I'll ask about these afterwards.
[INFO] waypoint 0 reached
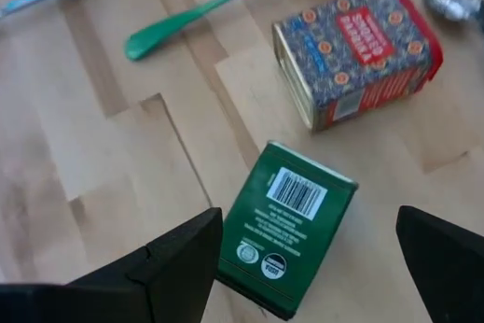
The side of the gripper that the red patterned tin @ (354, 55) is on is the right.
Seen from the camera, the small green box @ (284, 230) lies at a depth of seventeen centimetres.
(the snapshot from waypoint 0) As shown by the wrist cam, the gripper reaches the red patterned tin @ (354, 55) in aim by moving up.
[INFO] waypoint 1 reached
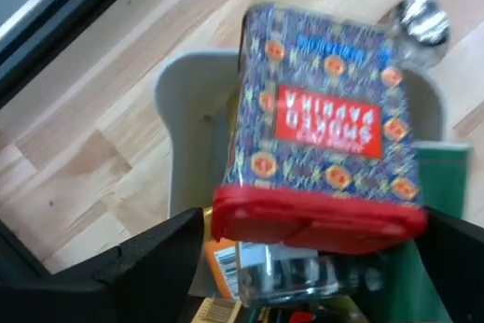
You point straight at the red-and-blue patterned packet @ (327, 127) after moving zero centimetres right and three centimetres up.
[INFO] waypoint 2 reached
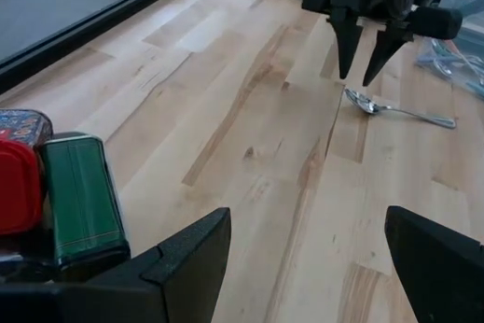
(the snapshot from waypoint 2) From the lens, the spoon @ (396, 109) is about forty-five centimetres away.
